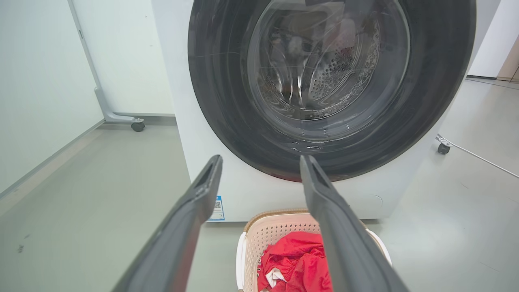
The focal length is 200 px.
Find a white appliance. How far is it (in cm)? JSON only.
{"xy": [321, 78], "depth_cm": 41.1}
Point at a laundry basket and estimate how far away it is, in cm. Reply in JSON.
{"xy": [273, 223], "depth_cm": 50.9}
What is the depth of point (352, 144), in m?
0.444
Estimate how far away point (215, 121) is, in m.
0.394
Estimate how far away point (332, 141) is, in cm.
44.5
